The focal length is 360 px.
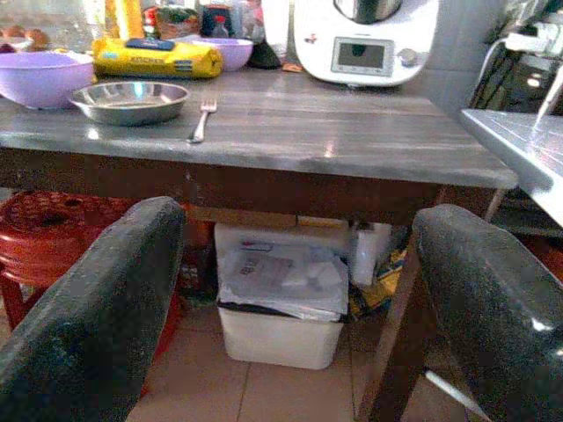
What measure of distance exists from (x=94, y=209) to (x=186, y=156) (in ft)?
1.448

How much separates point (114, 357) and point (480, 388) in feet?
0.231

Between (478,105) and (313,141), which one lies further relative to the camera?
(478,105)

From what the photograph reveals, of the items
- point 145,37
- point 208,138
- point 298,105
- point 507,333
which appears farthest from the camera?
point 145,37

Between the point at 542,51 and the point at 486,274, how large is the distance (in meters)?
0.835

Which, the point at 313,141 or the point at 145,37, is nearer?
the point at 313,141

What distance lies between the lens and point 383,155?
0.411m

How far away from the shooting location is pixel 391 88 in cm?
73.8

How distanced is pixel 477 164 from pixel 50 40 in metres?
1.047

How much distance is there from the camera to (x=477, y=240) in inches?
2.93

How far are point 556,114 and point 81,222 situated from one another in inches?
36.37

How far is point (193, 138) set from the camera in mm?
422

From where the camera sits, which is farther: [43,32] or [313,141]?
[43,32]

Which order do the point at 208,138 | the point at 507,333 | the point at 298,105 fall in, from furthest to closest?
the point at 298,105 > the point at 208,138 > the point at 507,333

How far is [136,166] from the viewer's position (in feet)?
1.465

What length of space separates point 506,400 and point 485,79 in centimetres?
97.4

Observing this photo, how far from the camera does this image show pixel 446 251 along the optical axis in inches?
3.23

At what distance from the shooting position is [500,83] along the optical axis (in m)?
0.799

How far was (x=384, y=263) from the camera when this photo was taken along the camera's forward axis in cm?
89.0

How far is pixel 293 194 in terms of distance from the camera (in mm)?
445

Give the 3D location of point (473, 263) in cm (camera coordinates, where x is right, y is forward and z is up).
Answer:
(3.9, 7.2, -1.2)

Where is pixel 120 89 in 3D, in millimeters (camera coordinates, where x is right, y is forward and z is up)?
(-235, 520, 169)

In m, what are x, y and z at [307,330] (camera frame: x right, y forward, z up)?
(0.062, 0.838, -0.297)
